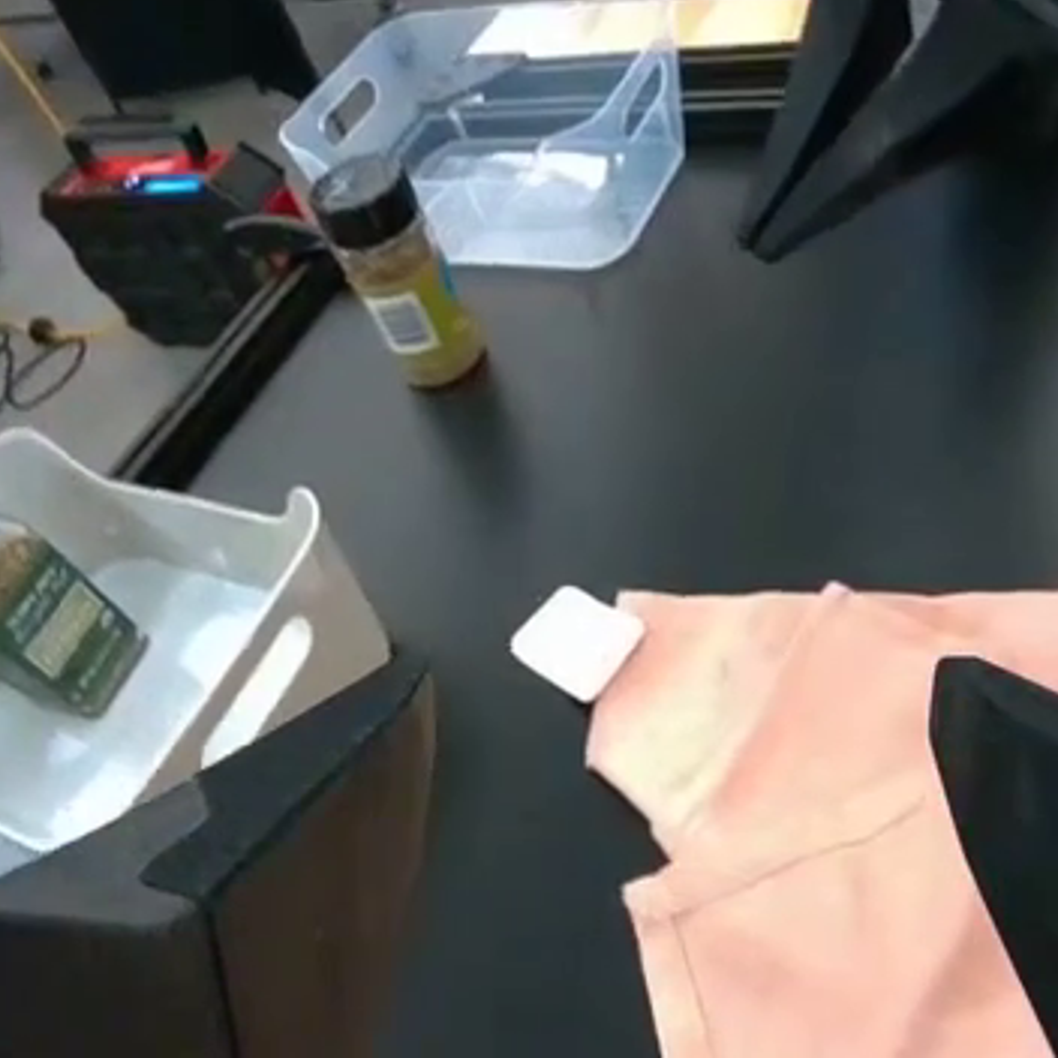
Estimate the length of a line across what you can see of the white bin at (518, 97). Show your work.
Physical size ≈ 20.9 cm
Edge pixels: (294, 156), (681, 127)
Apparent size = √((681 - 294)² + (156 - 127)²) = 388 px
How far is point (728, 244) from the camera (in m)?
0.498
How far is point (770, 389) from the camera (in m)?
0.427
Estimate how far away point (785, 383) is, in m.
0.426
